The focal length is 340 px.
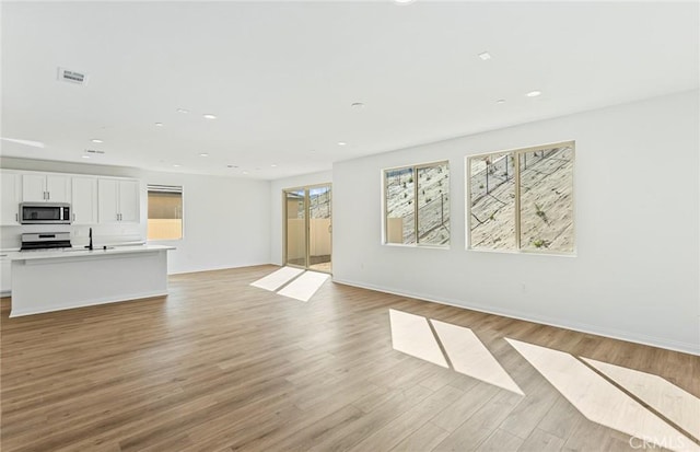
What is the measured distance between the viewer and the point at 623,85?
132 inches

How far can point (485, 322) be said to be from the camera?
14.9 feet

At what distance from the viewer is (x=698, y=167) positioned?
3.43 metres

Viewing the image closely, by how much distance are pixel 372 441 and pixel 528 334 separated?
280 cm

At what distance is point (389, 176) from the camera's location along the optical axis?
21.8 ft

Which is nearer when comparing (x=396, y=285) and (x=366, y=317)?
(x=366, y=317)

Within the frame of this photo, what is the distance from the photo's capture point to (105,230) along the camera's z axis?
7699 mm

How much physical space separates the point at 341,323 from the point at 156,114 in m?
3.51

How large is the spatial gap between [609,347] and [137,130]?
6.52 m

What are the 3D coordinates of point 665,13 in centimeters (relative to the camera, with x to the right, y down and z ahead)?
(205, -138, 218)

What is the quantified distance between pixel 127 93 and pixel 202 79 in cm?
95

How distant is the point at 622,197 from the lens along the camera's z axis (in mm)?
3877

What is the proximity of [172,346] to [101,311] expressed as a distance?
2.38 m

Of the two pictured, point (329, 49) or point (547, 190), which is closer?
point (329, 49)

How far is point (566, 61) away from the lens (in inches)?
111

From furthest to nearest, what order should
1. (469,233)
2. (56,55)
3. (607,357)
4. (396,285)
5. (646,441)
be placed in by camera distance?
(396,285) → (469,233) → (607,357) → (56,55) → (646,441)

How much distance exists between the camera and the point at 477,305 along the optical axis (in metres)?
5.14

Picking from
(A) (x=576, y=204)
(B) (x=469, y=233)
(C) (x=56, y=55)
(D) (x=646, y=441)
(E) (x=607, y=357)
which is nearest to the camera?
(D) (x=646, y=441)

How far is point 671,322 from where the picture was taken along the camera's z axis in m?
3.57

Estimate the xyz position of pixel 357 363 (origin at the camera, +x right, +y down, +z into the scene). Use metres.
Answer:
(0.07, 1.33, 3.24)

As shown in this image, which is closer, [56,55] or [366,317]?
[56,55]

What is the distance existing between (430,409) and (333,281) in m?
5.23

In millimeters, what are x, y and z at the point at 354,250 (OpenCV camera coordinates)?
(106, 516, 7195)
